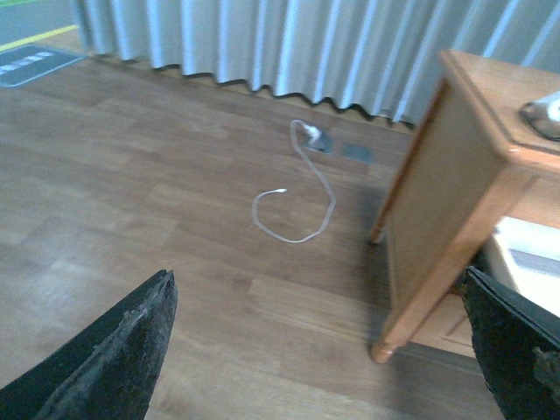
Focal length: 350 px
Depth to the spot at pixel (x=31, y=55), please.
63.6 inches
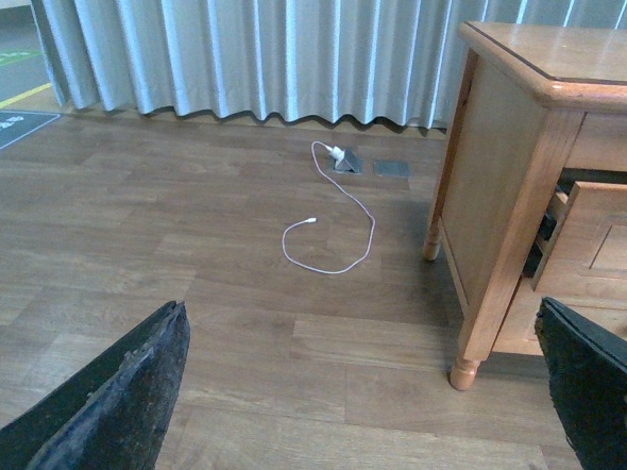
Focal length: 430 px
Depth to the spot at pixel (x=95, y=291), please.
35.5 inches
